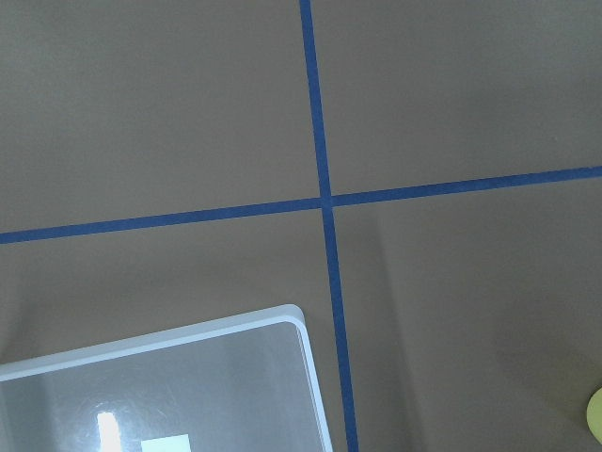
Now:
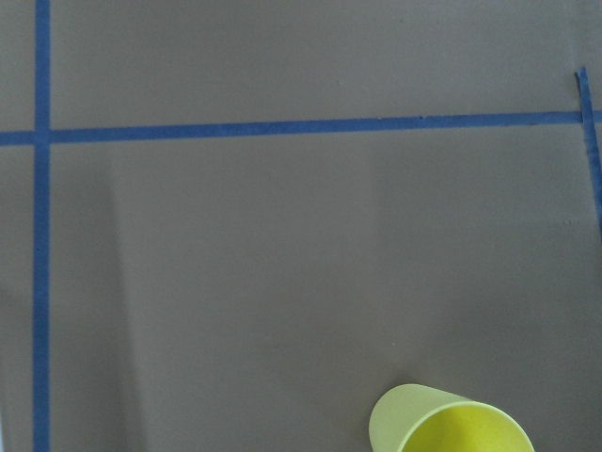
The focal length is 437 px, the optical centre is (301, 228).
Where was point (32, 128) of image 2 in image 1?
[318, 195]
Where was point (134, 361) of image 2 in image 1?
[407, 364]
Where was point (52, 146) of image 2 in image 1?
[334, 209]
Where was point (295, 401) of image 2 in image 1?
[528, 393]
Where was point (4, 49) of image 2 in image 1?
[291, 135]
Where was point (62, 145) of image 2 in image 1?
[341, 207]
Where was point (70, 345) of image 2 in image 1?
[361, 354]
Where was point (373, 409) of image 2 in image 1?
[589, 398]
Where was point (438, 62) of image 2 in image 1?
out of view
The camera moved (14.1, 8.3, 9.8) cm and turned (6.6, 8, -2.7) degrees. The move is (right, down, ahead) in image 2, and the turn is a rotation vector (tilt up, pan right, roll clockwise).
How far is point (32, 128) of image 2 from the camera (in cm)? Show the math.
Same point in image 1: (318, 195)
Lens distortion: small
Without the rotation = (318, 195) rotated by (-6.6, -8, 2.7) degrees = (257, 245)
Shift in x = 257 - 32 = 225 px
Pixels from centre = 257 - 301 = -44 px
Depth = (focal length * move right - pixels from centre * move ahead) / shift = (437 * 14.1 - (-44) * 9.8) / 225 = (6161.7 - (-431.2)) / 225 = 6592.9 / 225 = 29.3 cm
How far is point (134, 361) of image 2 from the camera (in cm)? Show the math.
Same point in image 1: (407, 364)
Lens distortion: small
Without the rotation = (407, 364) rotated by (-6.6, -8, 2.7) degrees = (339, 421)
Shift in x = 339 - 134 = 205 px
Pixels from centre = 339 - 301 = 38 px
Depth = (focal length * move right - pixels from centre * move ahead) / shift = (437 * 14.1 - 38 * 9.8) / 205 = (6161.7 - 372.4) / 205 = 5789.3 / 205 = 28.2 cm
